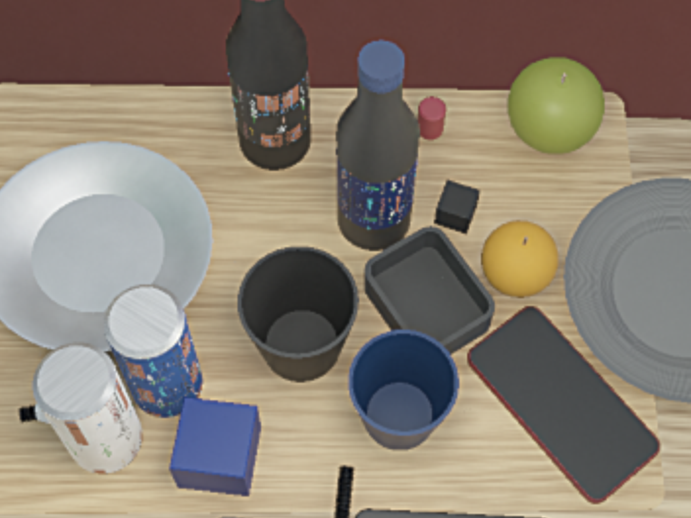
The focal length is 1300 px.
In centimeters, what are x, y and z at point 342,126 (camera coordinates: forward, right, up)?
(91.3, -0.2, 9.3)

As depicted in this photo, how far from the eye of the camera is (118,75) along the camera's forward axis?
6.045ft

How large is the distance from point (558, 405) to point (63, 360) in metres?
0.365

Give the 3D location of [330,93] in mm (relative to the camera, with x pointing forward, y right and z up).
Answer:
(1100, -13, 141)

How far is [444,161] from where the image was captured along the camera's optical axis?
1.072 m

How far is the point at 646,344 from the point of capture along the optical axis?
1000 mm

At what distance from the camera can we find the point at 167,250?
3.388 ft

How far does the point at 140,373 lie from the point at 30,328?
0.470 ft

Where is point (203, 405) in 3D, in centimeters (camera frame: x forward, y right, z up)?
(93.0, -10.0, -10.3)

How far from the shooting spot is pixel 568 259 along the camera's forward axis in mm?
1016

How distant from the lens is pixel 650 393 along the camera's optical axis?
0.970m

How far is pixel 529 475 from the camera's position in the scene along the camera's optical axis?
962 millimetres

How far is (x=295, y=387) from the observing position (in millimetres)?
991

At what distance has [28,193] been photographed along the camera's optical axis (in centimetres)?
104.4
